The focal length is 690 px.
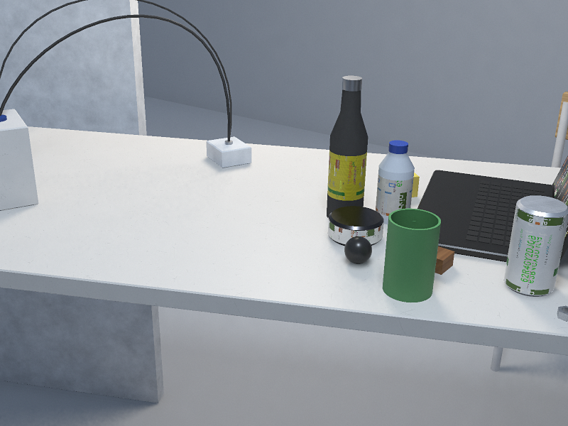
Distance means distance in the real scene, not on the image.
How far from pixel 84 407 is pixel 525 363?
1432 mm

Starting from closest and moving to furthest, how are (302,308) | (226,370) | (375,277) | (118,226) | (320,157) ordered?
(302,308) → (375,277) → (118,226) → (320,157) → (226,370)

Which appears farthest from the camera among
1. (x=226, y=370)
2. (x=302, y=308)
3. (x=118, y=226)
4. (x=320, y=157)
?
(x=226, y=370)

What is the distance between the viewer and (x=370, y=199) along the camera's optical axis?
1221 mm

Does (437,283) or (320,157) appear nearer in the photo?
(437,283)

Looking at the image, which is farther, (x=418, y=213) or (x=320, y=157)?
(x=320, y=157)

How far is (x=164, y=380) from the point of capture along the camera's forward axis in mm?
2208

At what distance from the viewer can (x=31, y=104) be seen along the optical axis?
1780mm

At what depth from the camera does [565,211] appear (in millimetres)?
882

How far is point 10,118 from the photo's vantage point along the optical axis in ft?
3.800

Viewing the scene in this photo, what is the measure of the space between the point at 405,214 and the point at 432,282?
96 mm

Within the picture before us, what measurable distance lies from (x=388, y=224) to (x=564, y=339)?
254 millimetres

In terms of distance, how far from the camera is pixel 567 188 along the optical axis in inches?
43.64

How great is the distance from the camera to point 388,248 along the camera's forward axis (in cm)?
89.9

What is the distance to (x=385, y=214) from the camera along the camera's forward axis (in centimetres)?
112.0

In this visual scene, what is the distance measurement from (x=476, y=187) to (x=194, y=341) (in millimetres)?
1421

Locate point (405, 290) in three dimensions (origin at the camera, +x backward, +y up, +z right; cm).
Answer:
(-90.0, -10.1, 15.8)

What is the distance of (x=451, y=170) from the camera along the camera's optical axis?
4.456 feet

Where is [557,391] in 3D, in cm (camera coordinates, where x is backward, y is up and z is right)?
(-219.2, -56.4, 86.5)

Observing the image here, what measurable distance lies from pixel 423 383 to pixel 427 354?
160mm

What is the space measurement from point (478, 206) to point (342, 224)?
0.890ft

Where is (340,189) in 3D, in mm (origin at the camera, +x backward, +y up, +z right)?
(-1105, 37, 90)
